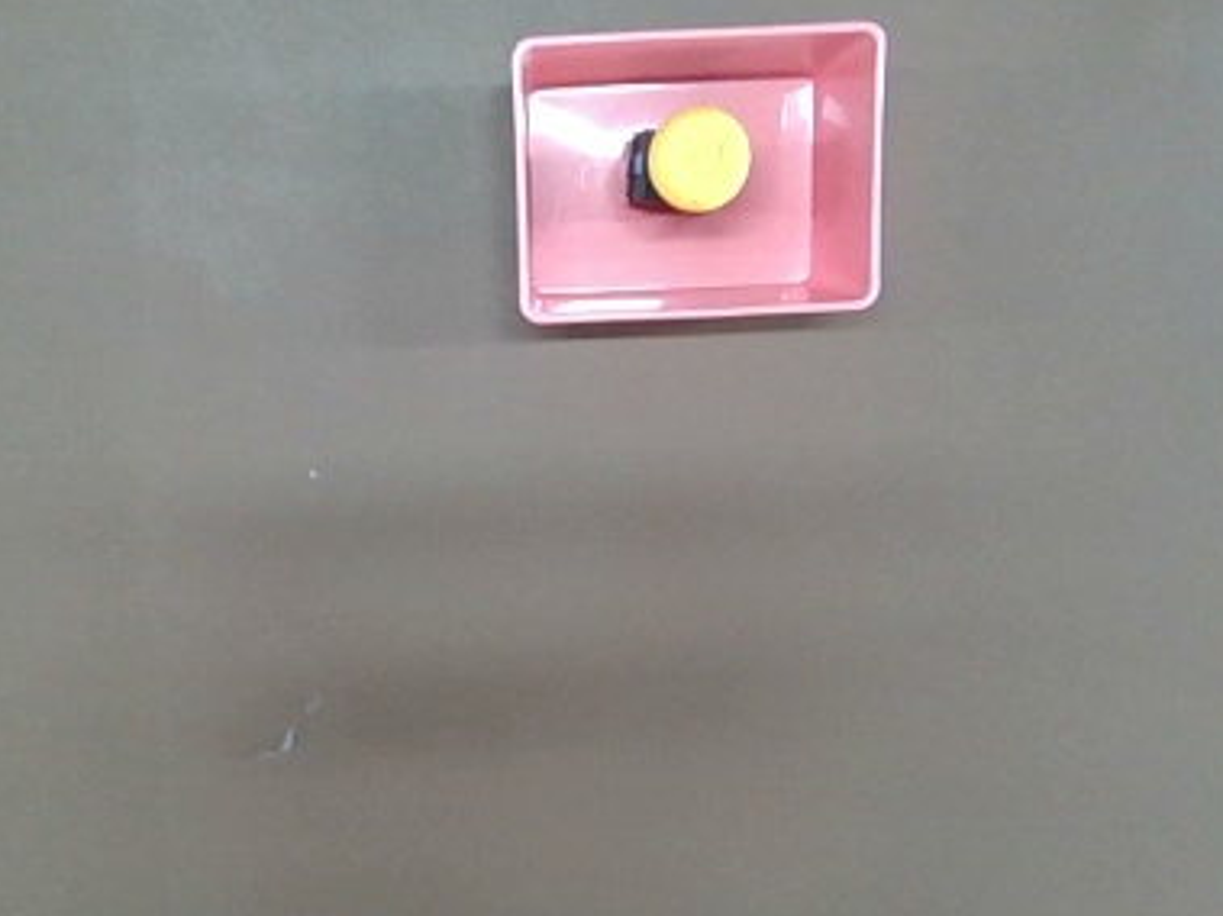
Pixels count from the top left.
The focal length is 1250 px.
[request] Can you confirm whether the yellow button is wider than 1 in? True or false?
[reply] True
[request] Express, in the camera's frame, the shift needed to bring the yellow button at 701,156 to the location of the pink bin at 795,249: left/right, up/down, forward/back. [inches]
[reply] Right: 2.3 in; down: 0.6 in; forward: 3.3 in
